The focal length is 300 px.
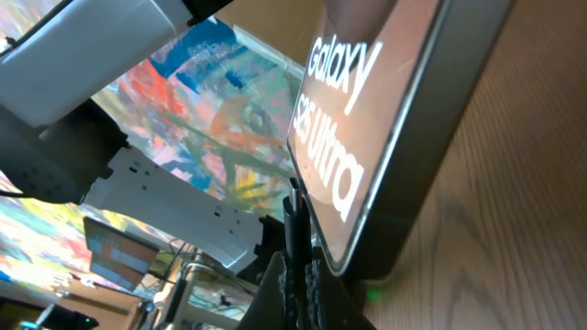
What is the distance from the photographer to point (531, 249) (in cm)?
25.6

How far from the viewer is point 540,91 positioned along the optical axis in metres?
0.313

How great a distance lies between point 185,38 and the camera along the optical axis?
0.812 m

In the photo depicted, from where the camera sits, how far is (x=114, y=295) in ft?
8.967

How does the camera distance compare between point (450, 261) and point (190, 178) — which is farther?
point (190, 178)

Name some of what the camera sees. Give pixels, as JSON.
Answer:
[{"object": "phone", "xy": [368, 109]}]

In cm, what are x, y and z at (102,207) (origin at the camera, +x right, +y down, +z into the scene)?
(-19.6, 4.6, 30.6)

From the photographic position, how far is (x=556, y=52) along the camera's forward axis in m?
0.319

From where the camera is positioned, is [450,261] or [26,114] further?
[450,261]

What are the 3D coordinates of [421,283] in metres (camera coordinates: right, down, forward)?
(0.149, 0.137, 0.337)

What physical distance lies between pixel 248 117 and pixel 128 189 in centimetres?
69.7

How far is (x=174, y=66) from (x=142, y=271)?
1501mm

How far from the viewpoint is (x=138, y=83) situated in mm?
958

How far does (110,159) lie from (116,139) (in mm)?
25

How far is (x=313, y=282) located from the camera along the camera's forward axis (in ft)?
0.240

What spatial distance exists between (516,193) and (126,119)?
1.169 meters

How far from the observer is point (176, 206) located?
1.102ft

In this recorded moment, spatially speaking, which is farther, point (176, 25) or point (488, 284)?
point (488, 284)
